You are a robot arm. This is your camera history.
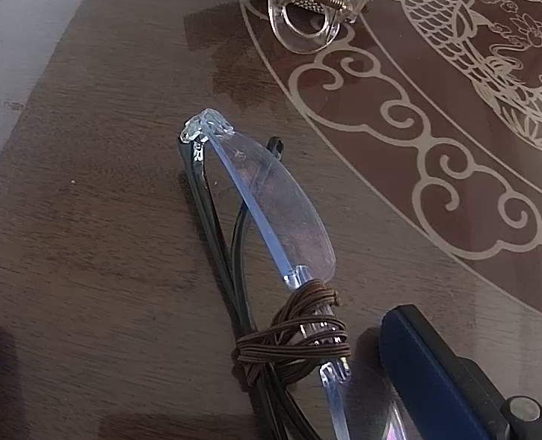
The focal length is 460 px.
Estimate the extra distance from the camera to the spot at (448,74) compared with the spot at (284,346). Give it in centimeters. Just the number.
8.1
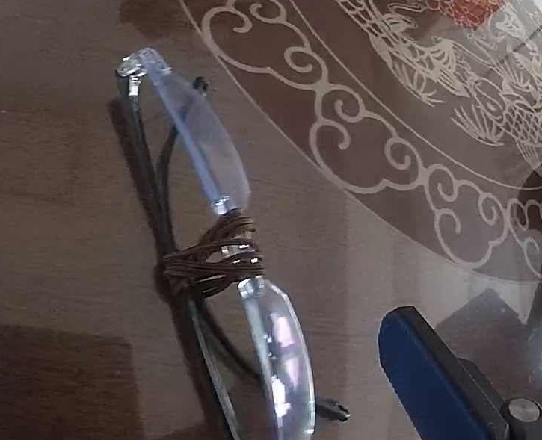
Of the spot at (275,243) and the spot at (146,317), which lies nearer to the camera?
spot at (146,317)
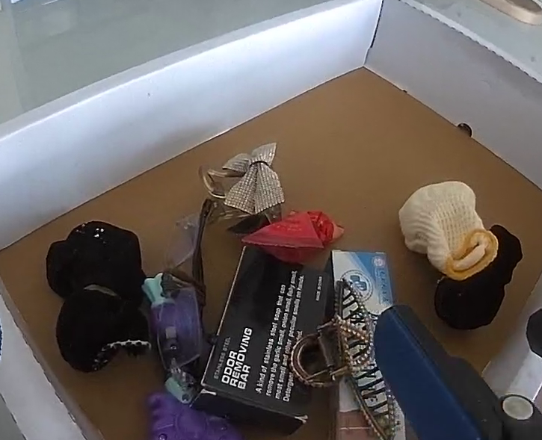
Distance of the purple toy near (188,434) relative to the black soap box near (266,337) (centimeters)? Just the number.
6.2
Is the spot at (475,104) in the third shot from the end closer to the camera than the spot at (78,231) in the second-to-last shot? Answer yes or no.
no
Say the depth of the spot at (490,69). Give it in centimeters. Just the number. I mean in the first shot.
20.4
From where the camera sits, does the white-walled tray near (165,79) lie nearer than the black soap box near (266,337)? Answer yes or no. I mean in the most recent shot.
no
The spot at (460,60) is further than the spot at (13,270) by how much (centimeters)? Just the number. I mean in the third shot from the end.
7.7
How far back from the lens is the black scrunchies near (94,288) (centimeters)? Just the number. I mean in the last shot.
23.5
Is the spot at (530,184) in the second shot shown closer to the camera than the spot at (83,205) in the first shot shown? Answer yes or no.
no
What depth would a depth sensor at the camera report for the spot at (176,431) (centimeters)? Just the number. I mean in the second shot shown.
13.0
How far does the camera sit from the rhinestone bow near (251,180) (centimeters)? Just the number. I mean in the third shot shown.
28.0
